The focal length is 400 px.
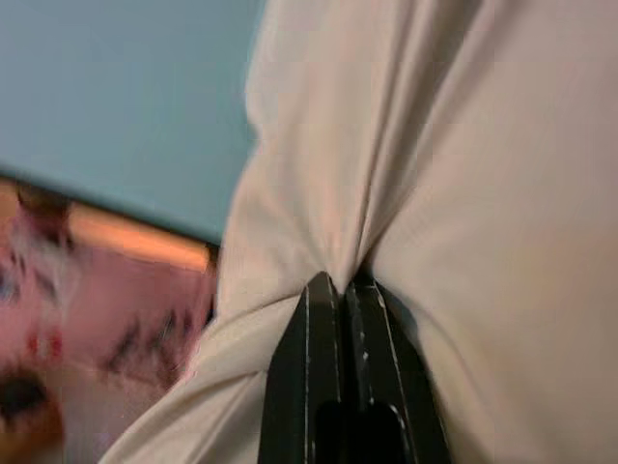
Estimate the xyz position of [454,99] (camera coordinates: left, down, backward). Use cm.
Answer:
(-3.3, -3.1, -9.0)

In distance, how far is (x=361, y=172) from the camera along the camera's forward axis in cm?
10.1

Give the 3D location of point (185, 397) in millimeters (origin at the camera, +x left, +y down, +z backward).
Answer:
(33, 43, -101)

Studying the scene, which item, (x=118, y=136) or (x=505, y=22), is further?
(x=118, y=136)

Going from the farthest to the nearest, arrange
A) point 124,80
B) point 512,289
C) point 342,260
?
point 124,80
point 342,260
point 512,289

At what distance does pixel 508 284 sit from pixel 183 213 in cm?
52.2

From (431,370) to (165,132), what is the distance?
1.722ft

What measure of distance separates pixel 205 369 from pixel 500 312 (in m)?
0.07

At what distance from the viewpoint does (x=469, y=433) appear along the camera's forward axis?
69 mm

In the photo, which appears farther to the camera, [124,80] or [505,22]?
[124,80]

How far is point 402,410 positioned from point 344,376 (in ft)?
0.04

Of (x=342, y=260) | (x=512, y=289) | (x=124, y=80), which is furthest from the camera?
(x=124, y=80)

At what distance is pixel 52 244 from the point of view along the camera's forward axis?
878mm

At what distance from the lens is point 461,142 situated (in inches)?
3.54

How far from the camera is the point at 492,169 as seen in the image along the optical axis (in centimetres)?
8.3

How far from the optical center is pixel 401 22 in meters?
0.09

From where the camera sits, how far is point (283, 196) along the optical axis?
126 millimetres

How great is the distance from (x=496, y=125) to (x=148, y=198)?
1.734 feet

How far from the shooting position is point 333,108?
0.12 metres

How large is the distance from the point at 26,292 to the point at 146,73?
2.044 feet

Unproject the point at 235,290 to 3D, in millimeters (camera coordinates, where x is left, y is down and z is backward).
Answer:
(26, 19, -129)

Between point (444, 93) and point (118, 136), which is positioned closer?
point (444, 93)

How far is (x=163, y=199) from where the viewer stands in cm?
54.2
